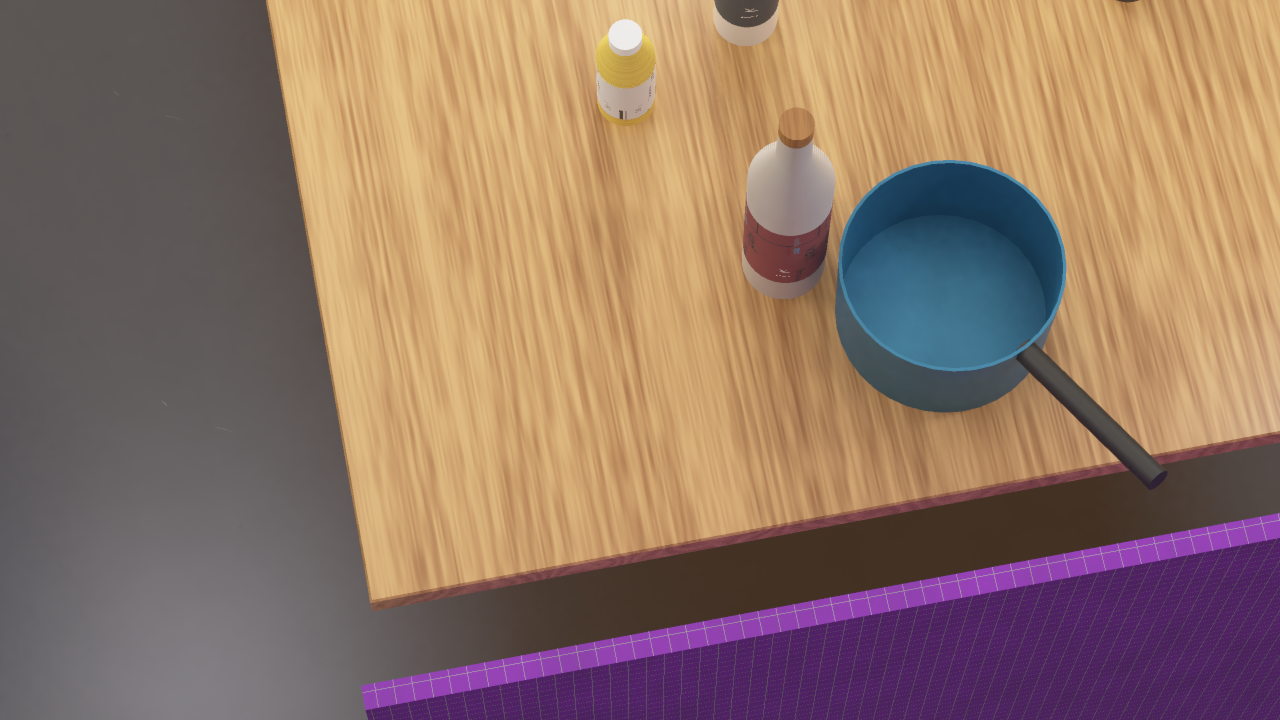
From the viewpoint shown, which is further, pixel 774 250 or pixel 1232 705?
pixel 1232 705

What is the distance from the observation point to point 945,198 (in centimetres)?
310.8

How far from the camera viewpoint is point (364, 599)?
367.0 cm

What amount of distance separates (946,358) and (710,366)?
0.213 m

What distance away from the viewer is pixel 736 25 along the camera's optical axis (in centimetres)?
316.8

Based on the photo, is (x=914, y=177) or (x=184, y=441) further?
(x=184, y=441)

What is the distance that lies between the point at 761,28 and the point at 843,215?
19.3cm

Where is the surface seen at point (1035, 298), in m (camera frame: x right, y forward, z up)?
(0.359, 3.112, 0.056)

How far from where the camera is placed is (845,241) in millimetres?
3026

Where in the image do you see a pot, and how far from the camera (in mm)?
(961, 297), 3113 mm

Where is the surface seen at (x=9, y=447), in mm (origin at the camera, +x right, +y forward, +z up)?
(-686, 3731, -95)

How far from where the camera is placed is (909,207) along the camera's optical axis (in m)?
3.115

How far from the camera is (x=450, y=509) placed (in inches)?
119.96

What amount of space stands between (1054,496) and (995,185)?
2.397 feet

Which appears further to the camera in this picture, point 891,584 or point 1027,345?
point 891,584

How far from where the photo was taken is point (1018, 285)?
10.226 ft

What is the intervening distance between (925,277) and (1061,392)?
22.0 centimetres

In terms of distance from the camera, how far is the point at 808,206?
9.629 ft
